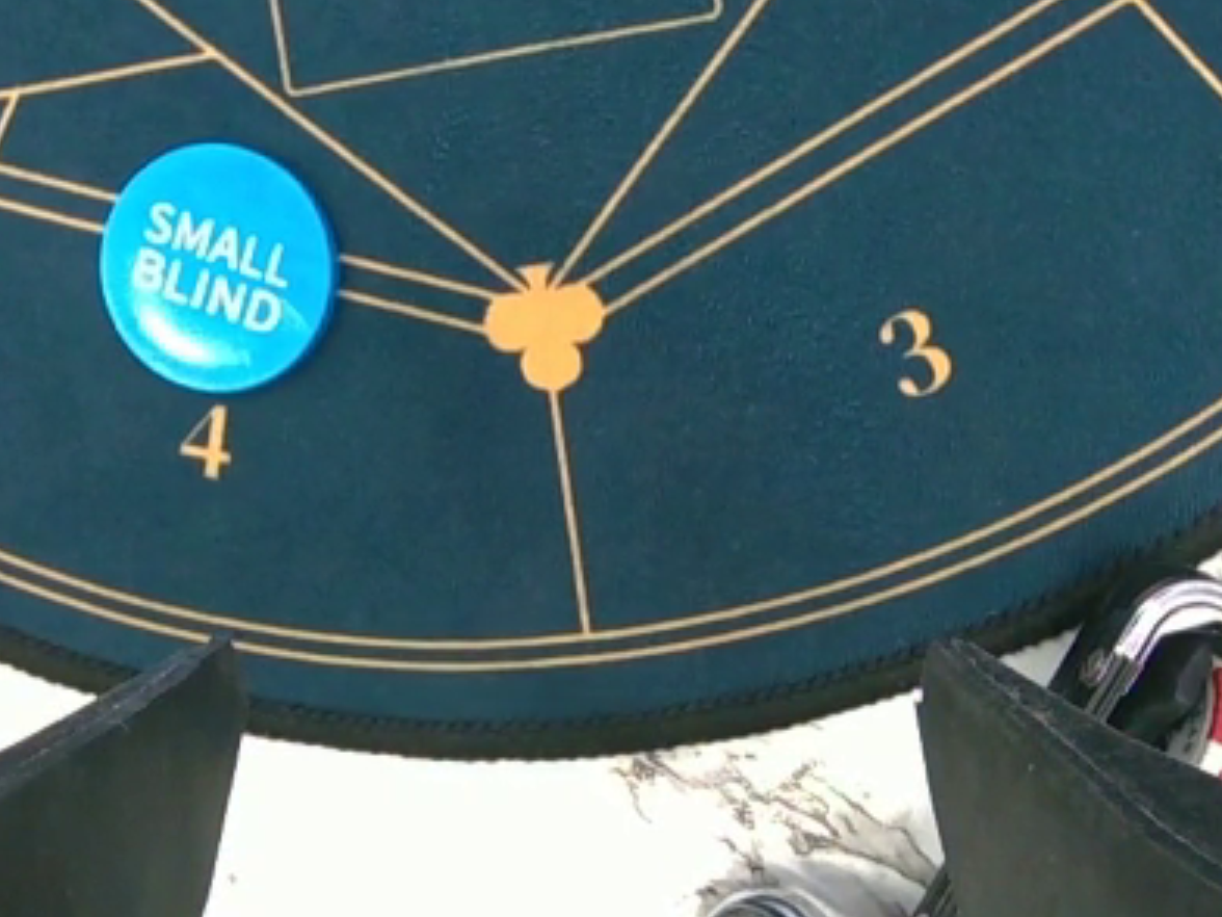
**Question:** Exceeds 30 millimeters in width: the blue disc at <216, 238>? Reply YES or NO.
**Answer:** YES

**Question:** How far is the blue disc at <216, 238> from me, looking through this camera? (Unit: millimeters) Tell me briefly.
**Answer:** The distance between the lens and the blue disc at <216, 238> is 248 millimeters.

